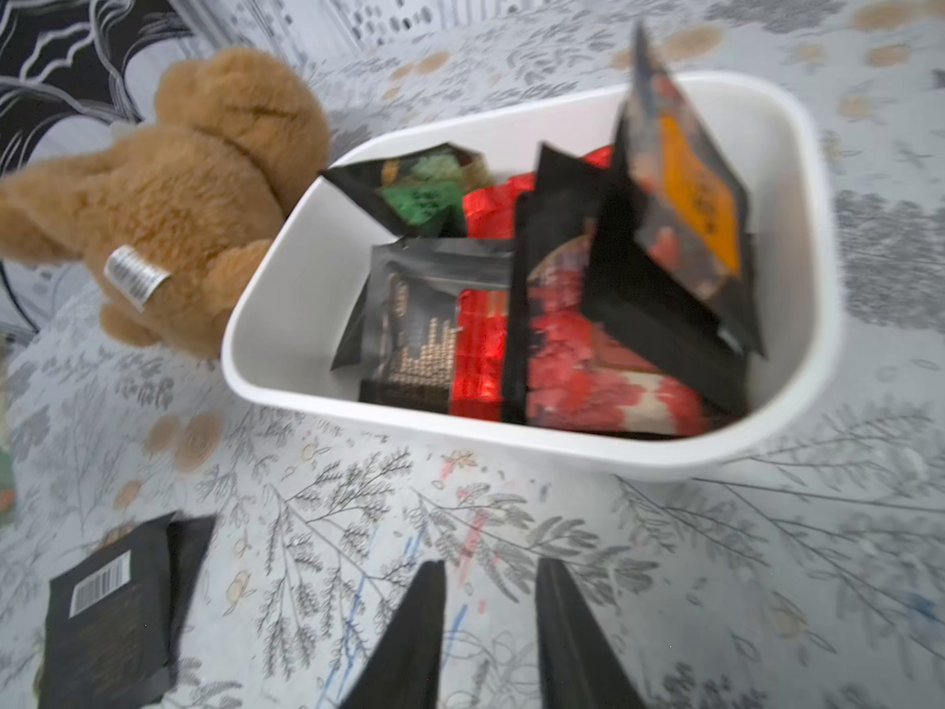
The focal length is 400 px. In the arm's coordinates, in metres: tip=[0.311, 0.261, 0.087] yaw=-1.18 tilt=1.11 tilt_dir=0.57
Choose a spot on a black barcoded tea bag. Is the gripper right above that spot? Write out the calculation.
Black barcoded tea bag: pixel (106, 619)
Spot straight below the gripper: (555, 608)
Gap right in the image: about -0.231 m
Gap up in the image: about -0.001 m
Image right, in the arm's axes = (cos(yaw), sin(yaw)) = (cos(-1.18), sin(-1.18)) = (0.381, -0.925)
Image up, in the arm's axes = (-sin(yaw), cos(yaw)) = (0.925, 0.381)
Move = gap right * image right + gap up * image up = -0.231 * (0.381, -0.925) + (-0.001) * (0.925, 0.381) = (-0.089, 0.213) m
Goal = tip + move = (0.311, 0.261) + (-0.089, 0.213) = (0.222, 0.474) m
Length of the move = sqrt((-0.089)^2 + 0.213^2) = 0.231 m
Lined up (within 0.02 m)? 0.231 >= 0.02, so no
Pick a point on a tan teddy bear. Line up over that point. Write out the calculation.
Tan teddy bear: pixel (192, 178)
Spot straight below the gripper: (555, 608)
Gap right in the image: about -0.180 m
Gap up in the image: about 0.201 m
Image right, in the arm's axes = (cos(yaw), sin(yaw)) = (cos(-1.18), sin(-1.18)) = (0.381, -0.925)
Image up, in the arm's axes = (-sin(yaw), cos(yaw)) = (0.925, 0.381)
Move = gap right * image right + gap up * image up = -0.180 * (0.381, -0.925) + 0.201 * (0.925, 0.381) = (0.117, 0.243) m
Goal = tip + move = (0.311, 0.261) + (0.117, 0.243) = (0.428, 0.504) m
Length of the move = sqrt(0.117^2 + 0.243^2) = 0.270 m
Lined up to begin with (within 0.02 m)? 0.270 >= 0.02, so no
